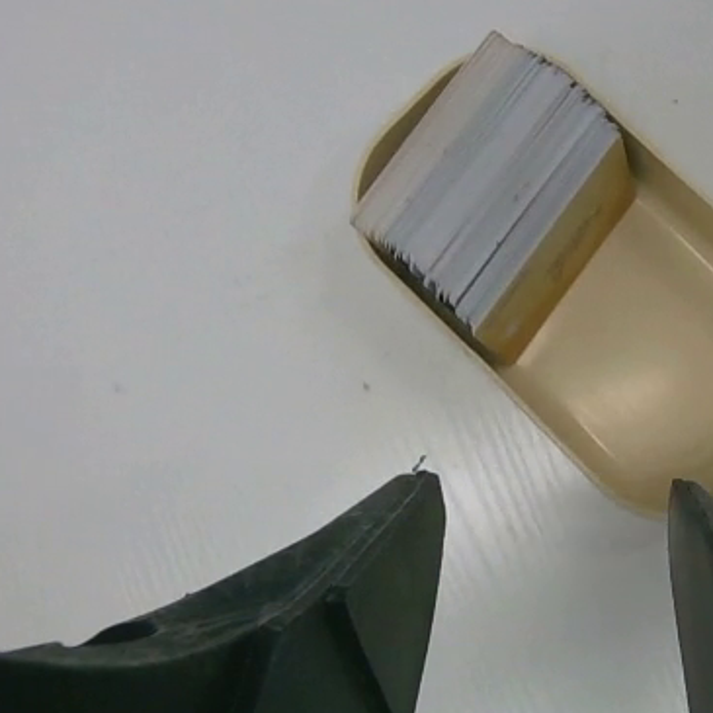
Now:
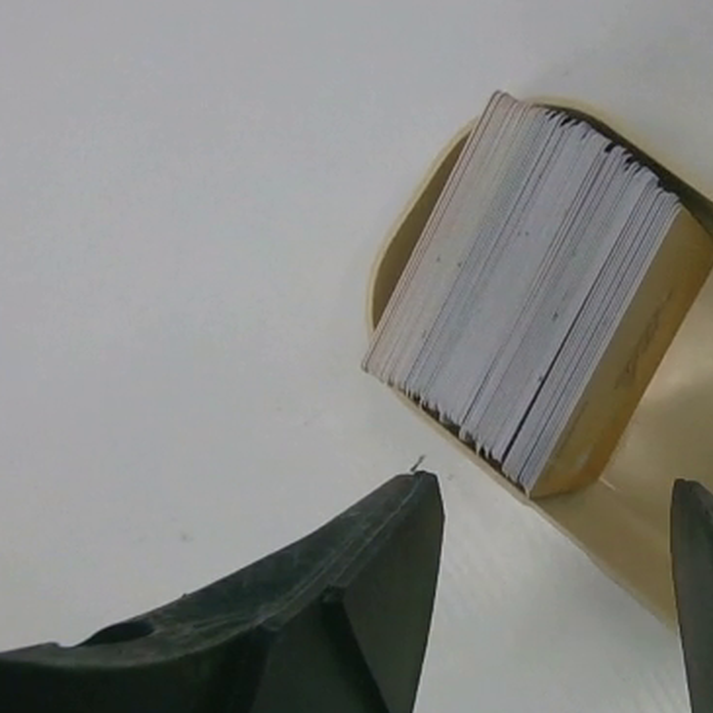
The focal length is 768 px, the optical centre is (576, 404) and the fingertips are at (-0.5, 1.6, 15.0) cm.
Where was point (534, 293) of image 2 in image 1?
[500, 181]
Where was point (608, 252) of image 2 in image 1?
[561, 159]
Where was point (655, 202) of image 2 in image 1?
[600, 128]
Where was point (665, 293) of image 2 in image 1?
[594, 208]
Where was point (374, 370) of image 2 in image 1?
[359, 224]
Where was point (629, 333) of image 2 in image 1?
[566, 227]
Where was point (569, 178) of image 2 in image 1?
[540, 100]
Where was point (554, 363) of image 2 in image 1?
[509, 234]
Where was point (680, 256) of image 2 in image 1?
[611, 180]
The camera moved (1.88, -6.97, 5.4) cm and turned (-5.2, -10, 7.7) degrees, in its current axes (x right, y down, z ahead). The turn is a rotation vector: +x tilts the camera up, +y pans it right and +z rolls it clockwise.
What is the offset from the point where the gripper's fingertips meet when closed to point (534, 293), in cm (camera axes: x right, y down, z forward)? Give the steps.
In image 1: (500, 181)
Lens distortion: small
Without the rotation = (500, 181) rotated by (5.2, 10, -7.7) degrees = (599, 108)
Disparity in y = 108 − 293 = -185 px
Pixels from centre = 108 − 404 = -296 px
Depth = (focal length × move down − pixels from centre × move ahead) / disparity = (768 × (-6.97) − (-296) × 5.4) / (-185) = (-5352.96 − (-1598.4)) / (-185) = -3754.56 / (-185) = 20.3 cm
Right of the camera = (x − centre x) × depth / focal length = (534 − 576) × 20.3 / 768 = -1.1 cm
Down from the camera = (y − centre y) × depth / focal length = (293 − 404) × 20.3 / 768 = -2.9 cm
From the fingertips = (right, down, depth) − fingertips = (-1.1, -2.9, 20.3) − (-0.5, 1.6, 15.0) = (-0.6, -4.5, 5.3) cm
Would closing now pinch that exact spot? no
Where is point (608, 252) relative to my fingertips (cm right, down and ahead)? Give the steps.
In image 1: (561, 159)
Lens distortion: small
Without the rotation = (561, 159) rotated by (5.2, 10, -7.7) degrees = (658, 73)
Disparity in y = 73 − 252 = -179 px
Pixels from centre = 73 − 404 = -331 px
Depth = (focal length × move down − pixels from centre × move ahead) / disparity = (768 × (-6.97) − (-331) × 5.4) / (-179) = (-5352.96 − (-1787.4)) / (-179) = -3565.56 / (-179) = 19.9 cm
Right of the camera = (x − centre x) × depth / focal length = (608 − 576) × 19.9 / 768 = 0.8 cm
Down from the camera = (y − centre y) × depth / focal length = (252 − 404) × 19.9 / 768 = -3.9 cm
From the fingertips = (right, down, depth) − fingertips = (0.8, -3.9, 19.9) − (-0.5, 1.6, 15.0) = (1.3, -5.5, 4.9) cm
Would closing now pinch that exact spot? no
